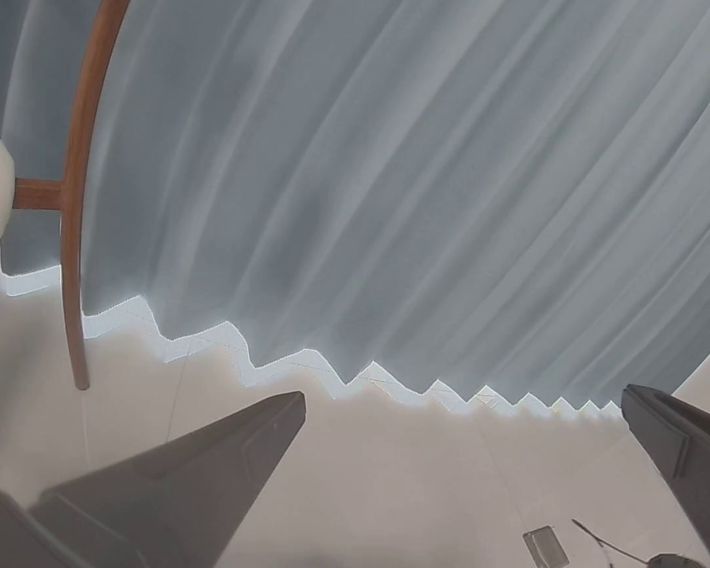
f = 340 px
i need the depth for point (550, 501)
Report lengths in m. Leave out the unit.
0.804
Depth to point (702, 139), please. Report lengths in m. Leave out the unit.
0.518
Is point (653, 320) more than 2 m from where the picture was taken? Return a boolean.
false
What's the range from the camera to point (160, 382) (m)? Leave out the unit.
0.660
